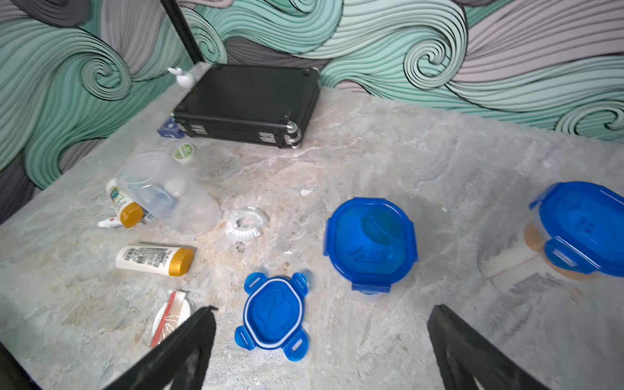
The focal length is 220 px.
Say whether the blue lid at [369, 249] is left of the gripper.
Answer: No
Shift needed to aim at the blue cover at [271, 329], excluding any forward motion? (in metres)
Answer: Move 0.067 metres to the left and 0.211 metres down to align with the blue cover at [271, 329].
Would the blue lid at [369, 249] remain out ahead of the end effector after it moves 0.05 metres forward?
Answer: Yes
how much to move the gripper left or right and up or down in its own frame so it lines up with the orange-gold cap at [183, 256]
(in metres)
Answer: To center the orange-gold cap at [183, 256] on the tool axis, the gripper moves 0.224 metres to the left and 0.161 metres down.
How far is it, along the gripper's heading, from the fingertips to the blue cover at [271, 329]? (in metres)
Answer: About 0.132 metres, forward only.
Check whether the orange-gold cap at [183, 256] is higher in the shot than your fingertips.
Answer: Yes.
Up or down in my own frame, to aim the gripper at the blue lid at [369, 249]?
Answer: In gripper coordinates, pointing straight at the blue lid at [369, 249] requires the gripper to move down.
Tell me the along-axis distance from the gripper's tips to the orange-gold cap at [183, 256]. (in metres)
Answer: I'd say 0.214 metres.
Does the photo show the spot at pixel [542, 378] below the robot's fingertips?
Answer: Yes.
